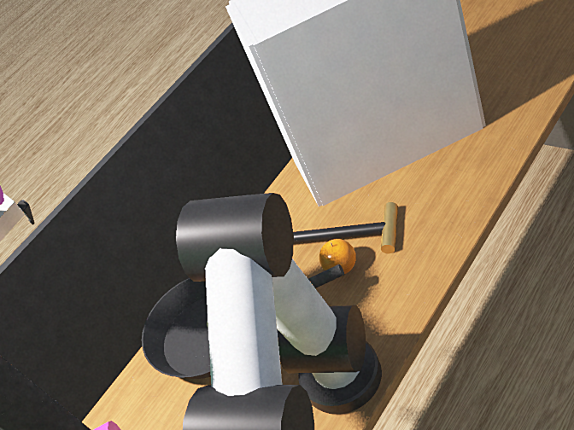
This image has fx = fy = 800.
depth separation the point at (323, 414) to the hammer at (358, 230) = 0.2 meters
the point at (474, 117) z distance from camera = 1.6 meters
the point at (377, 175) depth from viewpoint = 1.7 meters
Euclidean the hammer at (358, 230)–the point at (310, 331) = 0.4 meters
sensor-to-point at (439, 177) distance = 1.6 meters
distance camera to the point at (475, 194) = 1.6 meters
